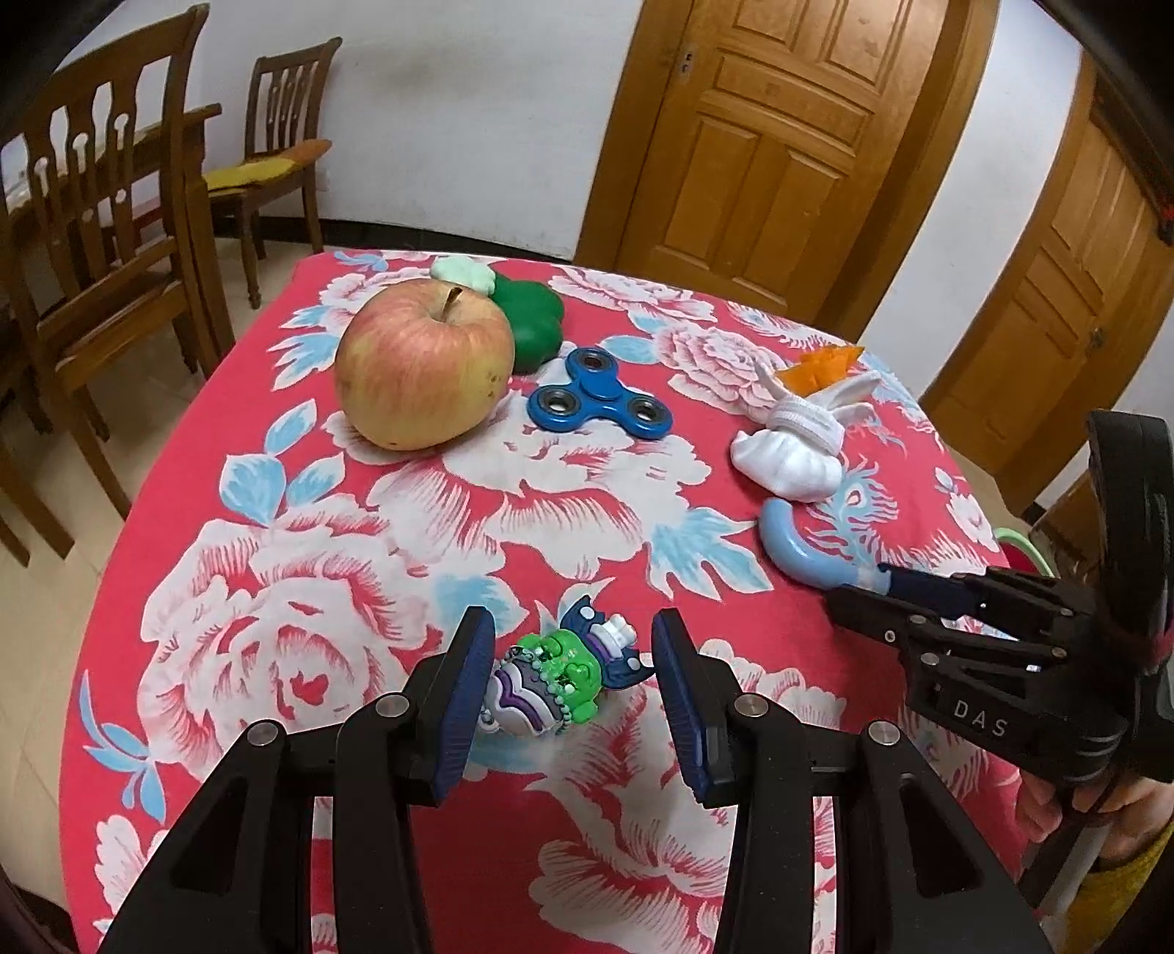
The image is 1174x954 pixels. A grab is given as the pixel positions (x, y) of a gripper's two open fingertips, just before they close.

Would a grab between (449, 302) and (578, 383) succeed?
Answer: No

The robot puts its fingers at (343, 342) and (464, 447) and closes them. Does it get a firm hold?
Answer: Yes

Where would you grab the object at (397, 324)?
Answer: [[318, 385], [528, 355]]

